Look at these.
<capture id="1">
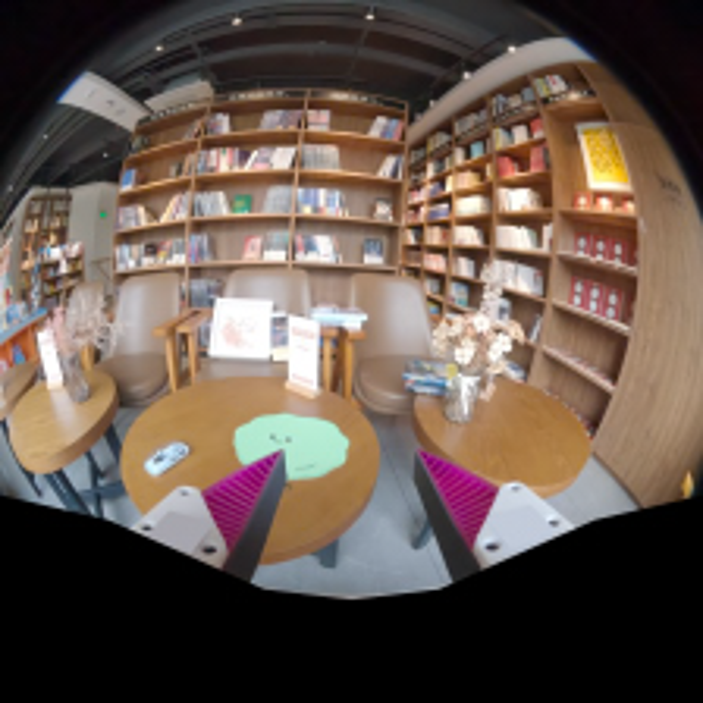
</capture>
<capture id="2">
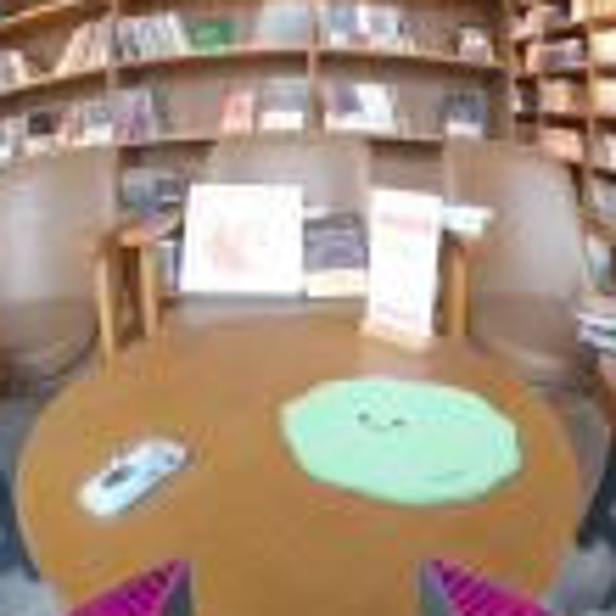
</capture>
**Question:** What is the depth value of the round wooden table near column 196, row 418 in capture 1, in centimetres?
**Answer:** 59 centimeters

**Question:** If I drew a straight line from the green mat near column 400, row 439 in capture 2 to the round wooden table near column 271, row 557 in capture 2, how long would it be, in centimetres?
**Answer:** 20 centimeters

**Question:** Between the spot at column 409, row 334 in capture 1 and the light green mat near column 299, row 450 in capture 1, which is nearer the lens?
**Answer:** the light green mat near column 299, row 450 in capture 1

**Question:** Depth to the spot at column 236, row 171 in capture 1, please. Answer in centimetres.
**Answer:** 167 centimeters

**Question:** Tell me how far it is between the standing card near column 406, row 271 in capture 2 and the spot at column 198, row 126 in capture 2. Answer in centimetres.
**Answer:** 193 centimeters

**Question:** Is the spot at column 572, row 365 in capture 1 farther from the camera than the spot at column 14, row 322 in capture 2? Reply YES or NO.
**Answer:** YES

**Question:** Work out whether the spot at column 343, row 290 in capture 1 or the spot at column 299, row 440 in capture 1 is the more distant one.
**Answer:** the spot at column 343, row 290 in capture 1

